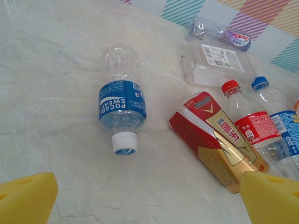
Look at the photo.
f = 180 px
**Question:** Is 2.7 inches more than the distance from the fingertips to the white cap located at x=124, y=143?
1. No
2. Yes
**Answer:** 1.

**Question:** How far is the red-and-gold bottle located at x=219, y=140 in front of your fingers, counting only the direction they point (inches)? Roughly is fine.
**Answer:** 5 inches.

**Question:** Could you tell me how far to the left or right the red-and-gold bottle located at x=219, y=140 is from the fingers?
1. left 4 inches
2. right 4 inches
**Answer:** 2.

